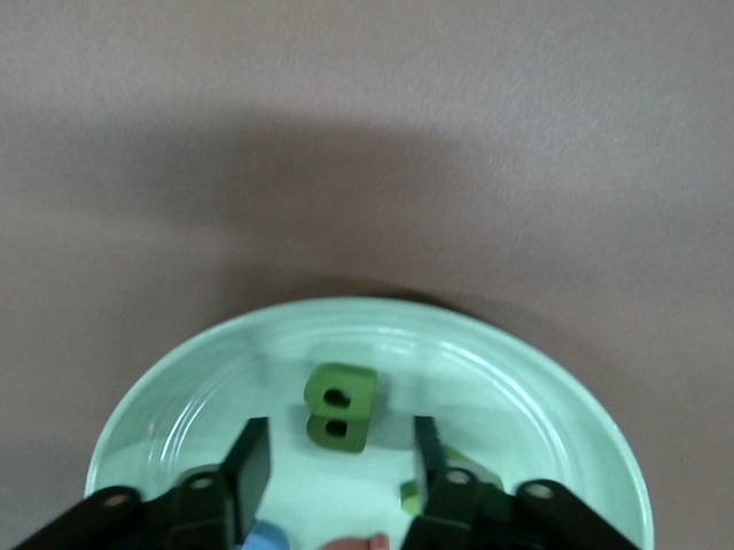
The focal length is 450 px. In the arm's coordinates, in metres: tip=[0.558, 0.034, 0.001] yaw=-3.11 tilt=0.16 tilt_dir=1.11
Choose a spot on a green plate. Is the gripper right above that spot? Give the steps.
Green plate: at (506, 406)
Where the gripper would land: (340, 438)
Offset right in the image ≈ 0.059 m
Offset up in the image ≈ 0.014 m
Image right, in the arm's axes = (cos(yaw), sin(yaw)) = (cos(-3.11), sin(-3.11)) = (-1.000, -0.032)
Image up, in the arm's axes = (-sin(yaw), cos(yaw)) = (0.032, -1.000)
Move = offset right * image right + offset up * image up = 0.059 * (-1.000, -0.032) + 0.014 * (0.032, -1.000) = (-0.059, -0.016) m
New position = tip + move = (0.558, 0.034) + (-0.059, -0.016) = (0.499, 0.018) m
Length of the move = sqrt((-0.059)^2 + (-0.016)^2) = 0.061 m
Lined up (within 0.02 m)? 0.061 >= 0.02, so no
